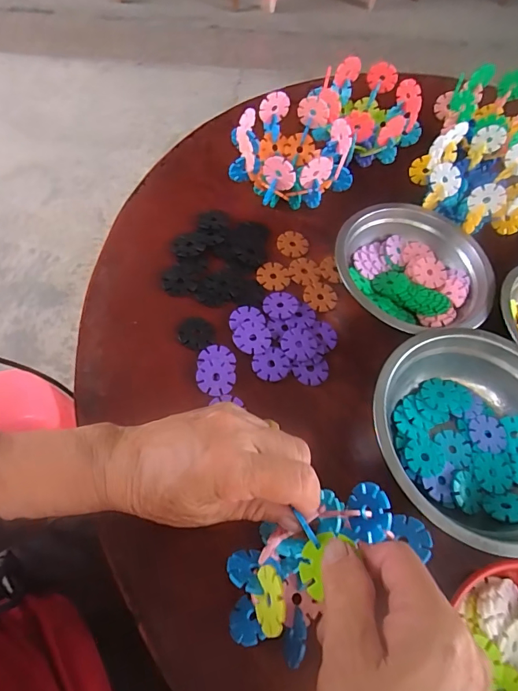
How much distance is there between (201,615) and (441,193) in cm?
41.1

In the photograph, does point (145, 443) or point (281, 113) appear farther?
point (281, 113)

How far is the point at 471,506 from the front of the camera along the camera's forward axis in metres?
0.32

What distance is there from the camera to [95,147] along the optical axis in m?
1.17

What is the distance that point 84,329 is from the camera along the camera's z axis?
365mm

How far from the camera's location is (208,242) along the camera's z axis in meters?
0.41

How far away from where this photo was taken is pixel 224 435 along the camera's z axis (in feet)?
0.71

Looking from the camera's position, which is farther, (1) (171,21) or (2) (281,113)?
(1) (171,21)

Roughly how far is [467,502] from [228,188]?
362 millimetres

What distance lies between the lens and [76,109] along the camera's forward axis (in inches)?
48.90

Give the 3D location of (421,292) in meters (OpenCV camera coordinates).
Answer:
(0.154, -0.050, 0.402)

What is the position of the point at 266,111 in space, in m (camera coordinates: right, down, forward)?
(0.008, -0.236, 0.423)

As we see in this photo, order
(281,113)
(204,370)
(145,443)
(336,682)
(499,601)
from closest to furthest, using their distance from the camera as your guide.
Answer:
(336,682), (145,443), (499,601), (204,370), (281,113)

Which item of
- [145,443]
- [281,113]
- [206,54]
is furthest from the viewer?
[206,54]

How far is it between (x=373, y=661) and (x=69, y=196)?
3.846 feet

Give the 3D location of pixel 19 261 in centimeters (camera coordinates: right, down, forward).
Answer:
(-58.1, -20.5, 100.8)

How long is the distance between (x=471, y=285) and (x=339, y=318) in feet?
0.41

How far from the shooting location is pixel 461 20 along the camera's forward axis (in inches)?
62.60

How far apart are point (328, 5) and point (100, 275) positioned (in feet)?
5.67

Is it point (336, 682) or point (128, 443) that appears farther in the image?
point (128, 443)

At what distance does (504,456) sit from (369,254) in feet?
0.70

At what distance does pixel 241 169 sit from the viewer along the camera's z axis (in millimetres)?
408

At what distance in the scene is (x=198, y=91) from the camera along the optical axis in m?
1.30
